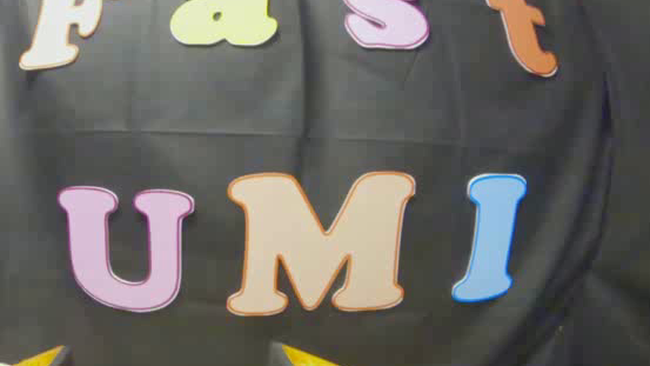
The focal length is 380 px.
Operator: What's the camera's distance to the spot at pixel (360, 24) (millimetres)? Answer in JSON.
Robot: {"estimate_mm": 719}
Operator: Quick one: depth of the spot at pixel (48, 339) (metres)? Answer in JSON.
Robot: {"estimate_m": 0.619}
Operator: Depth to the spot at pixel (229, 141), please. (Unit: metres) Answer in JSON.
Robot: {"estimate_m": 0.684}
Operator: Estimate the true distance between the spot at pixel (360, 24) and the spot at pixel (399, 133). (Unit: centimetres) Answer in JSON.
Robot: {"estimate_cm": 25.6}
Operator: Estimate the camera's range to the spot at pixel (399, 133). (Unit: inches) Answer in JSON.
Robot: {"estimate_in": 28.7}
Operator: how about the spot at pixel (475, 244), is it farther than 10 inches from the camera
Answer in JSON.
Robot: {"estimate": true}
